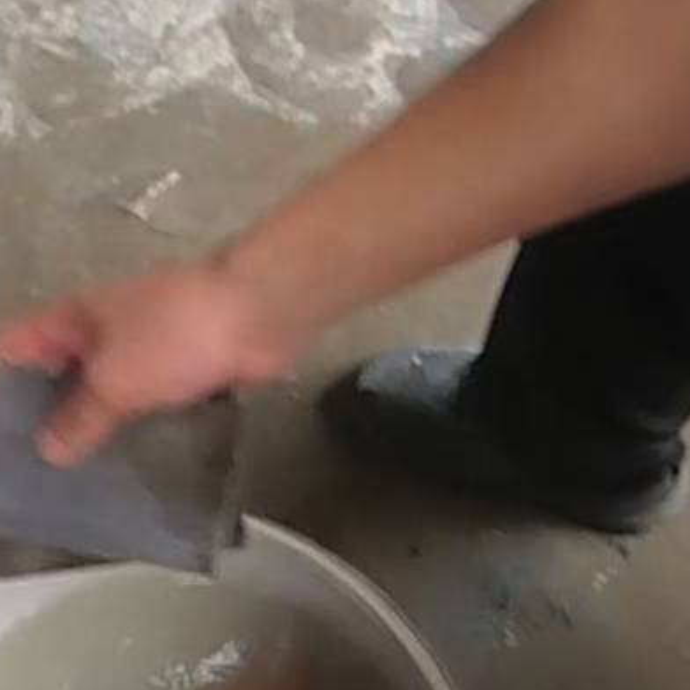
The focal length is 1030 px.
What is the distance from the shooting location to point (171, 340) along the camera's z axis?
406 mm

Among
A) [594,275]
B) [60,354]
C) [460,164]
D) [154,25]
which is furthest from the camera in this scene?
[154,25]

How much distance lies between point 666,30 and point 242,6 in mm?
839

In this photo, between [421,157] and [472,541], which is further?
[472,541]

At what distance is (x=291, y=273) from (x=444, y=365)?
19.02 inches

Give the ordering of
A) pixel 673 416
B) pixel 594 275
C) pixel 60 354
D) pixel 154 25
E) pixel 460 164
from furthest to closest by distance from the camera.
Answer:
pixel 154 25
pixel 673 416
pixel 594 275
pixel 60 354
pixel 460 164

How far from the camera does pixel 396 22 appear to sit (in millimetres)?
1091

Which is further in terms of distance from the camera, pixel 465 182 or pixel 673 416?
pixel 673 416

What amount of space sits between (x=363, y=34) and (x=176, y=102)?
0.21 metres

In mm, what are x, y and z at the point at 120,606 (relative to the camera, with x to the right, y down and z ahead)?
(-118, 138, 546)

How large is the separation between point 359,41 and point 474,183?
76.2 centimetres

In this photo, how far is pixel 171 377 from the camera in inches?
16.13

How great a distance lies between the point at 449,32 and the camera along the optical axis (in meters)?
1.09

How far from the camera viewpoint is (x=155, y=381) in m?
0.41

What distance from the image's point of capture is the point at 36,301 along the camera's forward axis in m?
0.96

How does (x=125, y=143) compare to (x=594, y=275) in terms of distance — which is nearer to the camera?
(x=594, y=275)

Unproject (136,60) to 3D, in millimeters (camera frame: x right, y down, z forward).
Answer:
(-217, -296, 1075)

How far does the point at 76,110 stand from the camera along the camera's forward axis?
1.05 m

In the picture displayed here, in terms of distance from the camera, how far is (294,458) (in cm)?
91.0

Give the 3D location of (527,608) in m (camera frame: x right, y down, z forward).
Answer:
(0.143, 0.207, 0.812)

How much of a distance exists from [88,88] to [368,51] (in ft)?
0.96

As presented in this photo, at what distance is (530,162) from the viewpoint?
0.36 metres

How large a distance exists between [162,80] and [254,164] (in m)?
0.15
